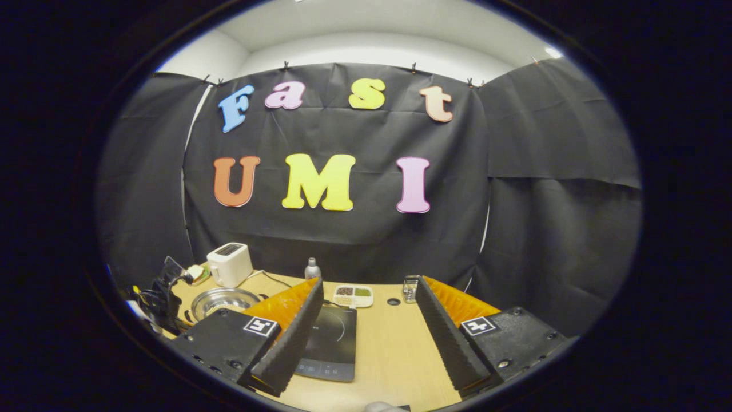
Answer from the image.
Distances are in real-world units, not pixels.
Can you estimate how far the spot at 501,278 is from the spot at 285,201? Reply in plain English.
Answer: The vector from the spot at 285,201 to the spot at 501,278 has a length of 113.8 cm.
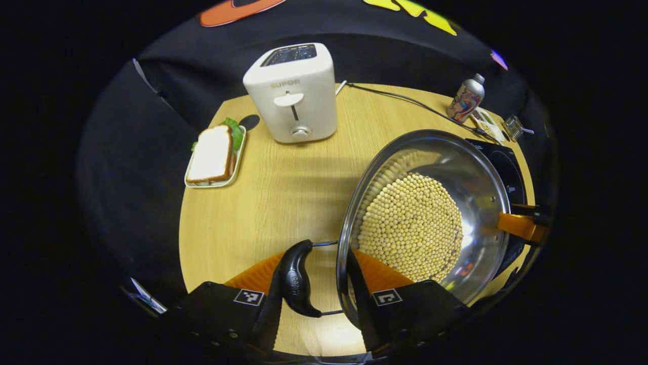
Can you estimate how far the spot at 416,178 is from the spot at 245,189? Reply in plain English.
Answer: The vector from the spot at 245,189 to the spot at 416,178 has a length of 26.5 cm.
